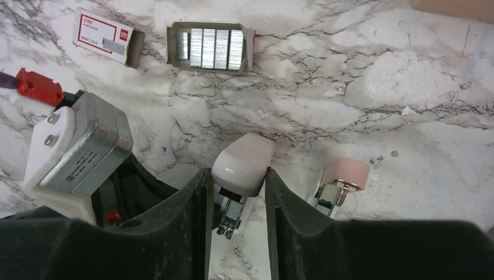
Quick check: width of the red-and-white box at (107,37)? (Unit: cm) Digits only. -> 4
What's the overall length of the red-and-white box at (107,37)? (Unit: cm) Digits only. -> 7
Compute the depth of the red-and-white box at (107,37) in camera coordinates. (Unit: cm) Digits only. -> 25
